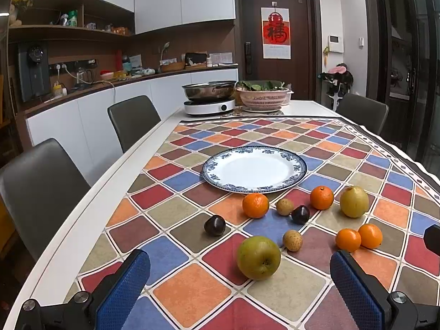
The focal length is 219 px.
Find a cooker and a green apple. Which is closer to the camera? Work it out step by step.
Cooker: pixel (209, 108), depth ≈ 92.0 cm
Green apple: pixel (258, 258), depth ≈ 21.6 cm
Comparison: 21.6 < 92.0
Closer to the camera: green apple
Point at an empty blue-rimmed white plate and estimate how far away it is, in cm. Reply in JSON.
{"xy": [255, 169], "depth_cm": 46.5}
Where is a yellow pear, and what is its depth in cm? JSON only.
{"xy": [354, 200], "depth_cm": 29.5}
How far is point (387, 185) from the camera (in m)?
0.391
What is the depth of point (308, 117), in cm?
88.4
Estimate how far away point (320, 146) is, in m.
0.580
